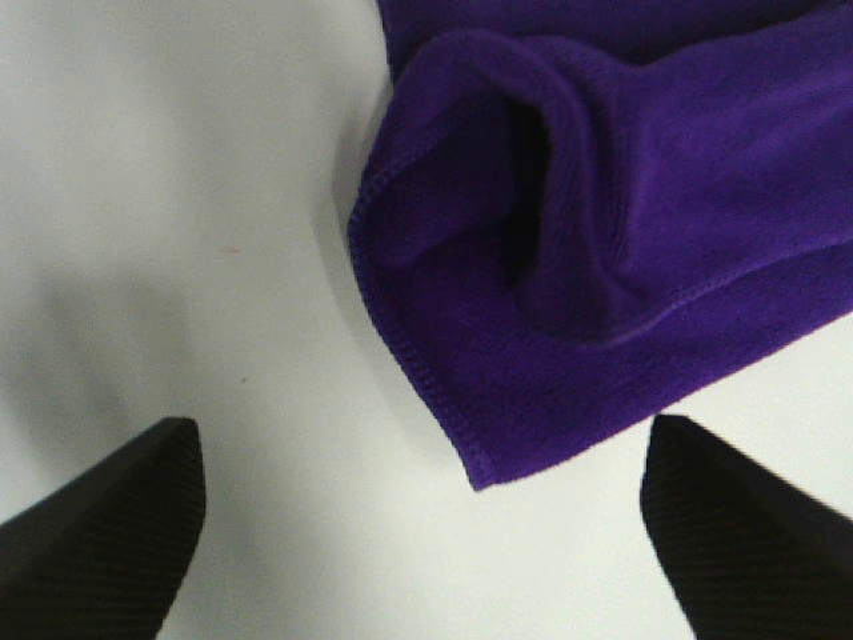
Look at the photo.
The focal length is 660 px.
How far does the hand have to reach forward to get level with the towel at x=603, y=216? Roughly 5.8 centimeters
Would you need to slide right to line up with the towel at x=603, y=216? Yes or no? Yes
